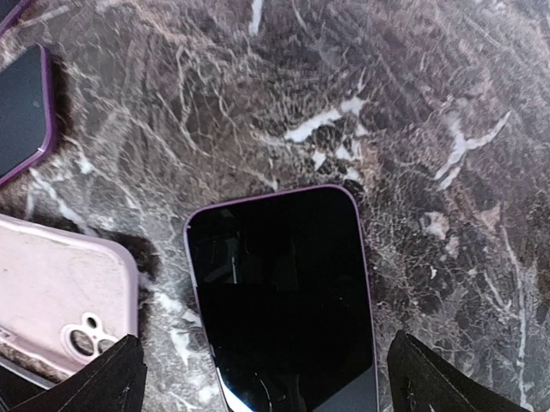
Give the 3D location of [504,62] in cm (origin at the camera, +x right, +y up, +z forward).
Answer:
(13.9, 8.5, 11.9)

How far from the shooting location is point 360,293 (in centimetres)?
11.4

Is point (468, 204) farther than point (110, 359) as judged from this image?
Yes

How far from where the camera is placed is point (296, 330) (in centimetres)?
11.8

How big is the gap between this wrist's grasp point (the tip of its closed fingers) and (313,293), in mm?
34

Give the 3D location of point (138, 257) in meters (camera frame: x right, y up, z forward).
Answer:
(-0.058, -0.023, 0.123)

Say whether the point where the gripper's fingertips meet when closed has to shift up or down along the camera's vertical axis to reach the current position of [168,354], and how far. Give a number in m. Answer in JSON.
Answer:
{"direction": "down", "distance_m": 0.018}

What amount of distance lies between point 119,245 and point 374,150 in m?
0.117

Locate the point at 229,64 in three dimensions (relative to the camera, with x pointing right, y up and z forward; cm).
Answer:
(-1.7, 6.4, 12.1)

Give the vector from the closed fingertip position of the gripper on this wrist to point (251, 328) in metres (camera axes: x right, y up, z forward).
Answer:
(-0.007, 0.000, 0.025)

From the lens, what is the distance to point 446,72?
12.0 centimetres

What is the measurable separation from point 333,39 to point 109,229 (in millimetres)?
137

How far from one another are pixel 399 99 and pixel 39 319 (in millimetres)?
216

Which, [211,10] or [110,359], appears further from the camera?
[211,10]

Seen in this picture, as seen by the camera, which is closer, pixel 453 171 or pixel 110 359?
pixel 110 359

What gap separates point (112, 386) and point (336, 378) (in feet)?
0.314

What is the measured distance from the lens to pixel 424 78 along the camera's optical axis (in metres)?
0.120

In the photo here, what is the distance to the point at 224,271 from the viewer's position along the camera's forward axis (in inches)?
4.58

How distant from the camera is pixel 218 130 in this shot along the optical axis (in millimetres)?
122

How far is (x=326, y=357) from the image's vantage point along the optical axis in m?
0.118

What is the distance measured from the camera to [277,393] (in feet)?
0.387

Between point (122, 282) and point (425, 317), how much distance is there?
0.141 m

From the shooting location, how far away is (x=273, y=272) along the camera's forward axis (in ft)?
0.387

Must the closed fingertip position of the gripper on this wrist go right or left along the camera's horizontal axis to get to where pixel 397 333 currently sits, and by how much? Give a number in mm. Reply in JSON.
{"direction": "right", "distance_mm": 61}

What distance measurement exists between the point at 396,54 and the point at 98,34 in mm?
155
